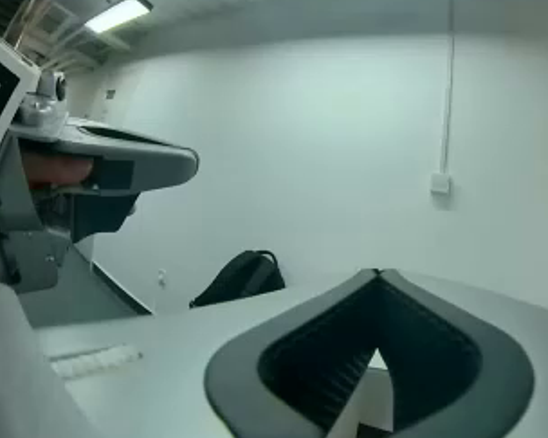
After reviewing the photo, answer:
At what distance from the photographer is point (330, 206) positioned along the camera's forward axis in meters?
1.35

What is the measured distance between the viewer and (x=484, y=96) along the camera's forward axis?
0.90 m

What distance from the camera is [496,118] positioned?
0.87 meters

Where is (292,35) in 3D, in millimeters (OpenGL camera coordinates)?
(45, 1167, -1548)

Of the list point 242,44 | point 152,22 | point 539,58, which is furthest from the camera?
point 152,22

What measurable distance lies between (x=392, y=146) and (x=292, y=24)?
1.14 metres

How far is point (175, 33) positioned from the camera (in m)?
2.37

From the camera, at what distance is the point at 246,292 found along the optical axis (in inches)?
53.12

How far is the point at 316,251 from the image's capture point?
54.88 inches

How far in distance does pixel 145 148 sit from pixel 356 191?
1185mm

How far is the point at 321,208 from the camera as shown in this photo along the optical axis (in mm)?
1380

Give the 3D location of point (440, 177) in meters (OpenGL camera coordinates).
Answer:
(0.690, 0.150, -1.001)

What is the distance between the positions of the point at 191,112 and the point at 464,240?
195.9cm

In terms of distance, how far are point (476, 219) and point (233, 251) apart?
1305mm

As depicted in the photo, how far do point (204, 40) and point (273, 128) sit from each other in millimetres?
1218

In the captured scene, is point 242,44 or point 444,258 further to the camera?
point 242,44

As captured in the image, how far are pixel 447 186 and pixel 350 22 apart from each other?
1.15 m

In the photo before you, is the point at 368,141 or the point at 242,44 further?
the point at 242,44

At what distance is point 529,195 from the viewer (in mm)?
811

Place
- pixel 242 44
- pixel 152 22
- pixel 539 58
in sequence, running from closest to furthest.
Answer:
pixel 539 58 → pixel 242 44 → pixel 152 22

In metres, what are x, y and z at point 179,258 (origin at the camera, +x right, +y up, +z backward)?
(-0.630, -0.271, -1.979)

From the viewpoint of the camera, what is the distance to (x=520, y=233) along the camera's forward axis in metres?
0.84

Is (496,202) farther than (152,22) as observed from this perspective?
No
